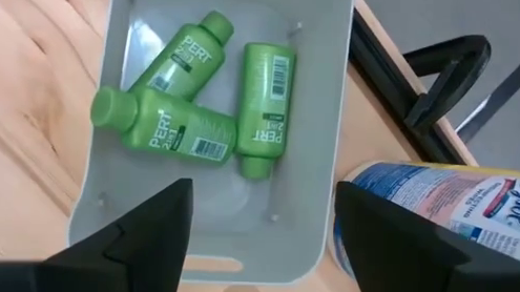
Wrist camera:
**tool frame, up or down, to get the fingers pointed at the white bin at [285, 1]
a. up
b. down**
a

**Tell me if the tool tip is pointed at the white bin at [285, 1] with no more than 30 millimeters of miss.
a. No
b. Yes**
a

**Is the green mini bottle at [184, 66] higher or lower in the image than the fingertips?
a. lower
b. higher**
b

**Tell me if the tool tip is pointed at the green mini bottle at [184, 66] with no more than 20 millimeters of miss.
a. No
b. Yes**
a

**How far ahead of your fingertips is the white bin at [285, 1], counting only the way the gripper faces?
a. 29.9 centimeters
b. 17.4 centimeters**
b

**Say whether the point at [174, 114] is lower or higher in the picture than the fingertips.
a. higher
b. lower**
a

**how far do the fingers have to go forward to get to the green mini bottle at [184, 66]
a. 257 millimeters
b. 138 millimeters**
b

